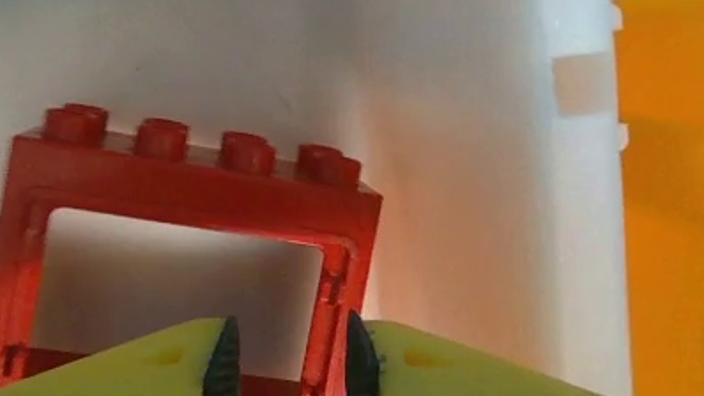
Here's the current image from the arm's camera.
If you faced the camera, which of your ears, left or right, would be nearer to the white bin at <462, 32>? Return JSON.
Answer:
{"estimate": "left"}
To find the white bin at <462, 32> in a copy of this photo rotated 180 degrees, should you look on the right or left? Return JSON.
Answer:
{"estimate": "left"}
